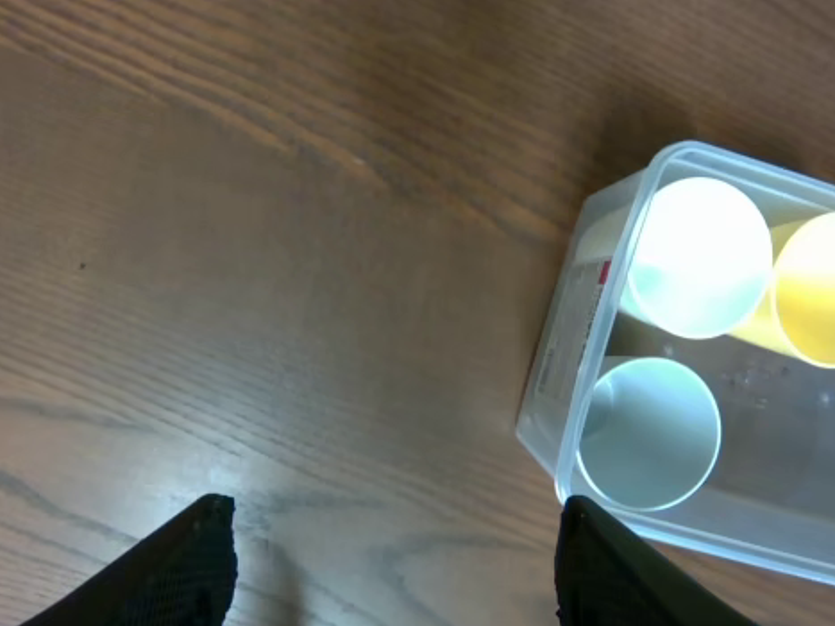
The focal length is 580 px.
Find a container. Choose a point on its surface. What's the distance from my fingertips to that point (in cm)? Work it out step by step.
Where the fingertips would meet: at (380, 527), depth ~ 9.5 cm
Container: at (821, 505), depth ~ 39.8 cm
Ahead = object depth - fingertip depth = 39.8 - 9.5 = 30.3 cm
Right of the fingertips ~ 30.2 cm
Down from the fingertips ~ 9.4 cm
Straight-line distance = sqrt(ahead**2 + right**2 + down**2) = sqrt(30.3**2 + 30.2**2 + 9.4**2) = 43.8 cm
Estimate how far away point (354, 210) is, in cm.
34.7
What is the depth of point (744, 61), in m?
0.368
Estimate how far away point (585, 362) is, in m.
0.273
